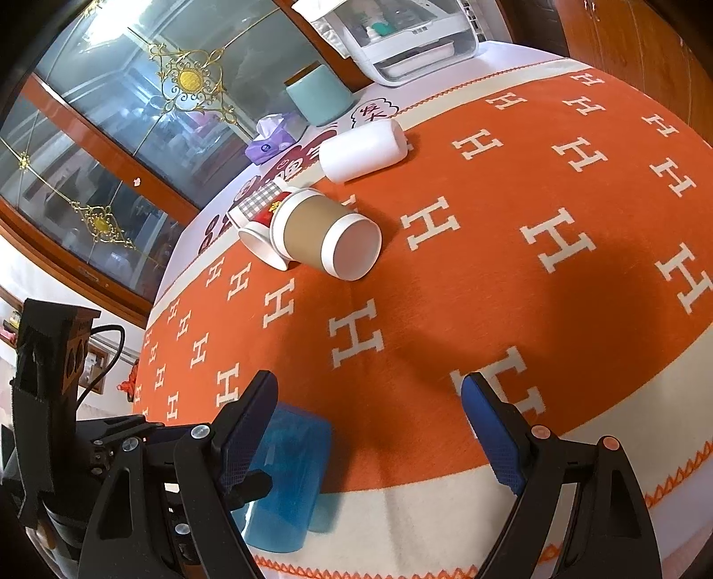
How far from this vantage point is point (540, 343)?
14.5cm

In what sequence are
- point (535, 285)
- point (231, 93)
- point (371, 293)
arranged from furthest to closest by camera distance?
point (231, 93)
point (371, 293)
point (535, 285)

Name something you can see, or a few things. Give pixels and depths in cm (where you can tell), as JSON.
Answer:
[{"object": "white appliance", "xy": [401, 35]}, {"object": "tissue box", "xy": [272, 140], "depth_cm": 51.5}, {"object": "teal canister", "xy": [319, 93], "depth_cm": 42.8}, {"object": "blue cup", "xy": [290, 472], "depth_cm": 14.6}]

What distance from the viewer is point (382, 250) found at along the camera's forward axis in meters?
0.24

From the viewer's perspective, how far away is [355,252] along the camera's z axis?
0.22 m

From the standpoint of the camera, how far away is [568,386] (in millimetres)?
125

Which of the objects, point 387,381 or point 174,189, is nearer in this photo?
point 387,381

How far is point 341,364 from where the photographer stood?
0.700ft

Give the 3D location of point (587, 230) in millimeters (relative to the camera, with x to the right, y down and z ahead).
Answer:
(165, -57, 151)

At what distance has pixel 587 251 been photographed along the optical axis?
14.6 cm

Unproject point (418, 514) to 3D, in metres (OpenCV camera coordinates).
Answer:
(0.031, 0.131, 0.134)

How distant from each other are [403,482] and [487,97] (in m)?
0.45

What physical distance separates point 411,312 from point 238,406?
143 millimetres

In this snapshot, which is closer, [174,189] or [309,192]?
[309,192]

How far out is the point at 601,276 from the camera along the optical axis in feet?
0.44

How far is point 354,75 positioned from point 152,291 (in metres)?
1.31

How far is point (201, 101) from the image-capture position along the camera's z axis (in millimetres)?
479

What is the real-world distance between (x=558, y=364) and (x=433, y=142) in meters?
0.28
